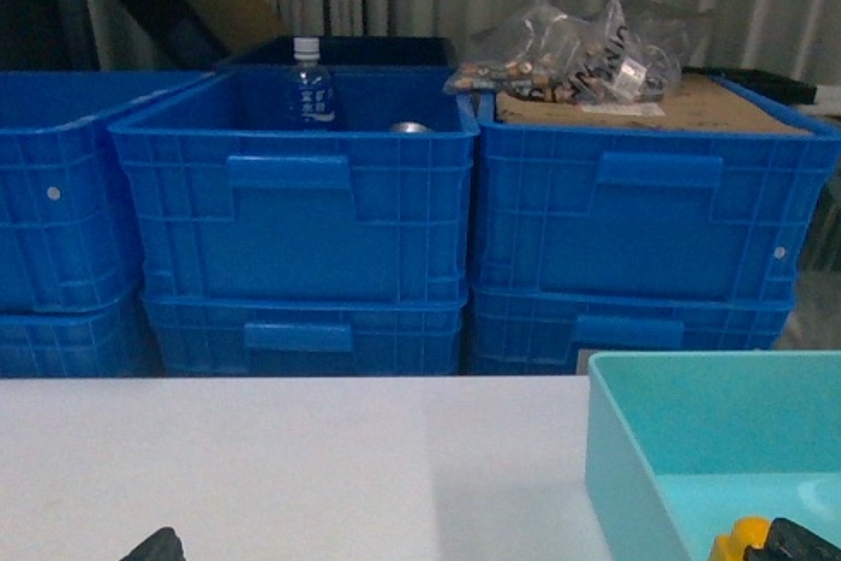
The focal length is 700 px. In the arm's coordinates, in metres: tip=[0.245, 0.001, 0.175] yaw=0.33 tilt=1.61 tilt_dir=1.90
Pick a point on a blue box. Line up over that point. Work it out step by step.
Blue box: at (647, 518)
Where the gripper would land: below the image
Error right in the image: about 0.110 m
Error up in the image: about 0.200 m
Image right, in the arm's axes = (cos(yaw), sin(yaw)) = (cos(0.33), sin(0.33)) = (0.946, 0.324)
Image up, in the arm's axes = (-sin(yaw), cos(yaw)) = (-0.324, 0.946)
Move = error right * image right + error up * image up = 0.110 * (0.946, 0.324) + 0.200 * (-0.324, 0.946) = (0.039, 0.225) m
Target = tip + move = (0.245, 0.001) + (0.039, 0.225) = (0.284, 0.226) m
Length of the move = sqrt(0.039^2 + 0.225^2) = 0.228 m
Already lined up (within 0.02 m)? 0.228 >= 0.02, so no
